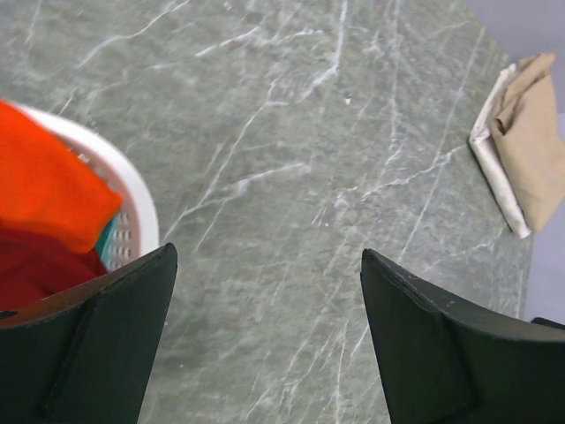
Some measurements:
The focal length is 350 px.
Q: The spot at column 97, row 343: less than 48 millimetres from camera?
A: No
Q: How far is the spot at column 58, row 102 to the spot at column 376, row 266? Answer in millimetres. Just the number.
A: 271
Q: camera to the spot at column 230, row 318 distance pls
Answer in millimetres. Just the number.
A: 347
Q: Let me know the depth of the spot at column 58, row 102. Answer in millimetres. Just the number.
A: 265
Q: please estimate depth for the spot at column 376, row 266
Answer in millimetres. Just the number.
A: 125
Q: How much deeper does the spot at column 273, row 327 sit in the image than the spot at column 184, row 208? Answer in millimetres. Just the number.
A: 55
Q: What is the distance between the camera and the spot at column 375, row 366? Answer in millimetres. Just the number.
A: 467
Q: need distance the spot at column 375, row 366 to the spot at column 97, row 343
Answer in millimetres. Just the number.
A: 453
